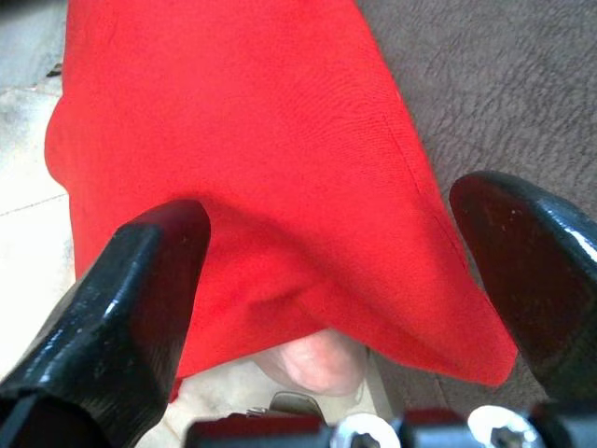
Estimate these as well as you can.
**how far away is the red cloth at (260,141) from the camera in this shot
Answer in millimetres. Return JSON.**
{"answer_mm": 110}

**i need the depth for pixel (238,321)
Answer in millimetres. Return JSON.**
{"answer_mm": 131}

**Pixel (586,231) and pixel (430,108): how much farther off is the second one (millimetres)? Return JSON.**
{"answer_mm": 74}

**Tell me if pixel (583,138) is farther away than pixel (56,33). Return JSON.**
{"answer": false}

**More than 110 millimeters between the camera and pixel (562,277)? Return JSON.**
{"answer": false}

